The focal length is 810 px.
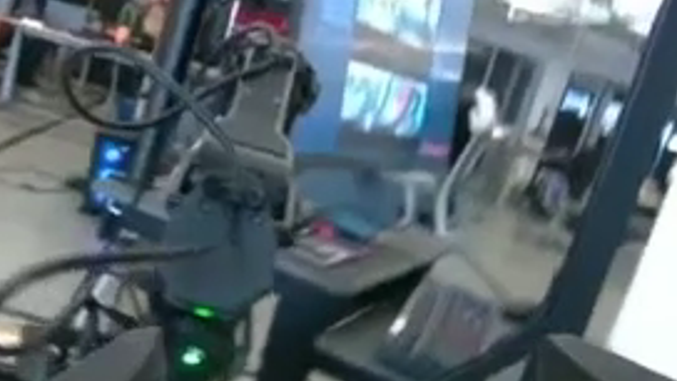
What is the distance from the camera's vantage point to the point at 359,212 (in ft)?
4.368

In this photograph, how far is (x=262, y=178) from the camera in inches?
16.29

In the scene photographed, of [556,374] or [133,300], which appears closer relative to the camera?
[556,374]

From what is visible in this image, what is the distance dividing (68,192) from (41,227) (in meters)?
0.568

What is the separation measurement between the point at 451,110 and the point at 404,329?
60.8 centimetres

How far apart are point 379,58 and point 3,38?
13.803 feet

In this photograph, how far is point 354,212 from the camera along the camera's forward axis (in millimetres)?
1317

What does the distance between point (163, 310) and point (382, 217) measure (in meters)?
0.991

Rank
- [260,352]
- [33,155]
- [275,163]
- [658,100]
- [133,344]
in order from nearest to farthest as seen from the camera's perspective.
[133,344], [275,163], [658,100], [260,352], [33,155]

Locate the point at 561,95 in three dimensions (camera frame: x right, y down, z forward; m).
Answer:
(1.301, -0.555, 4.888)

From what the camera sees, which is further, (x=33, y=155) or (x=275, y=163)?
(x=33, y=155)

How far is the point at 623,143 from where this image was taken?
2.380 ft

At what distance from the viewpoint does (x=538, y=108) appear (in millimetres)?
4922

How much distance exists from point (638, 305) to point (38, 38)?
12.183 feet

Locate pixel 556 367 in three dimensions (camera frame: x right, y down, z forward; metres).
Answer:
(0.027, 0.022, 0.103)

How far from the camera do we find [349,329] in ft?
3.681

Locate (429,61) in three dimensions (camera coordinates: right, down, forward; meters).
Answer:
(0.156, -0.227, 1.449)

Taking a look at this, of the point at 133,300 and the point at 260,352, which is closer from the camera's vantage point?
the point at 133,300

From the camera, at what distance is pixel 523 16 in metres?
4.840

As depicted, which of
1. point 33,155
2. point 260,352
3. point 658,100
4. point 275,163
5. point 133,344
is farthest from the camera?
point 33,155

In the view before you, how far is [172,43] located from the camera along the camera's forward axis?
1.165m

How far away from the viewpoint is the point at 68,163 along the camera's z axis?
4652 mm

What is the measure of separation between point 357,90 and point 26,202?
303.2cm
